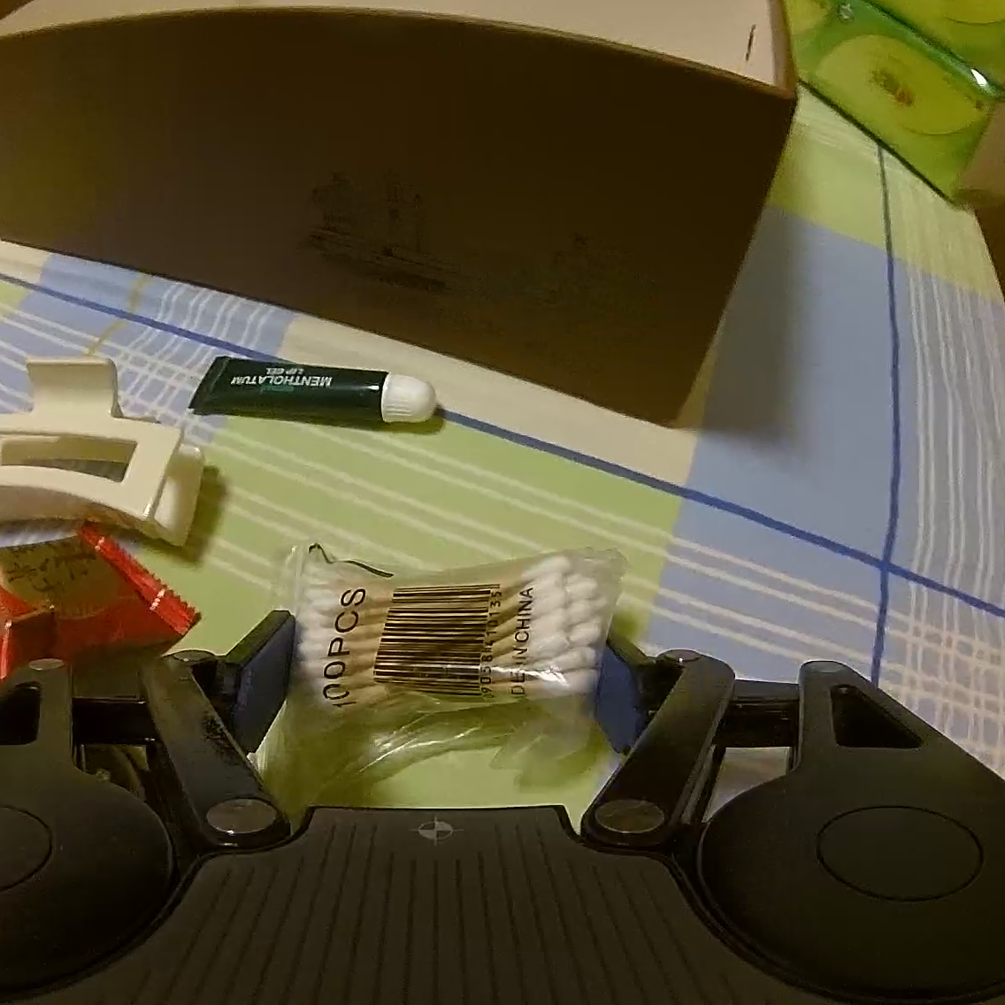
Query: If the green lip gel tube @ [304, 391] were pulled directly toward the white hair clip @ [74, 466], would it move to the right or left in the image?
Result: left
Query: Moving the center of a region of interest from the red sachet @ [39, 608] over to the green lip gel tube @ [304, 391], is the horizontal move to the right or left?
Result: right
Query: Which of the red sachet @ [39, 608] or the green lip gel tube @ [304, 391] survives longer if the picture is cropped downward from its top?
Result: the red sachet
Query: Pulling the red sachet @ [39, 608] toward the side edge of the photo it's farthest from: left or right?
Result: right
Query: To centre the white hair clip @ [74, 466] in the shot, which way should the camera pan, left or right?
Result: left
